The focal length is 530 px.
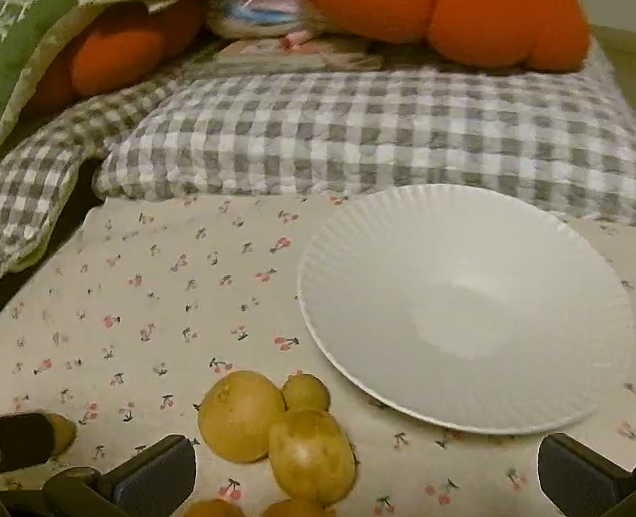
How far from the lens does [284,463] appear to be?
0.24 metres

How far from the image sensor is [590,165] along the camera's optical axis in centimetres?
41.5

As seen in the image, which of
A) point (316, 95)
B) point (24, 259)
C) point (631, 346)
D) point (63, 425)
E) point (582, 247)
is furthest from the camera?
point (316, 95)

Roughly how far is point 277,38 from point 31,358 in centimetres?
51.1

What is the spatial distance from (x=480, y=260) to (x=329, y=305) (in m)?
0.13

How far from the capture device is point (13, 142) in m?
0.58

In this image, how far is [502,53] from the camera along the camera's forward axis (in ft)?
1.64

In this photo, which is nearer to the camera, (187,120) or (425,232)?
(425,232)

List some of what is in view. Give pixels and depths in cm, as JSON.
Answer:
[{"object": "white ribbed plate", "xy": [464, 309], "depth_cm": 34.9}]

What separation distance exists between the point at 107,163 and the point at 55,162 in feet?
0.20

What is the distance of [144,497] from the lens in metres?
0.09

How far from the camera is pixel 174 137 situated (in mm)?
512

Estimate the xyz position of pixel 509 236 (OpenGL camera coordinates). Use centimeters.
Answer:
(13.9, 1.8, -37.1)

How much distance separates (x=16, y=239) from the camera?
18.38 inches

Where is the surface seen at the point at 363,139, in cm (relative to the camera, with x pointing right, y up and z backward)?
(3.9, 10.8, -47.1)

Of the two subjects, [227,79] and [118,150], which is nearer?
[118,150]

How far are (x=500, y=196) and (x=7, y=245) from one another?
1.468ft

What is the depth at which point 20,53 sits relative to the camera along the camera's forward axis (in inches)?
20.66
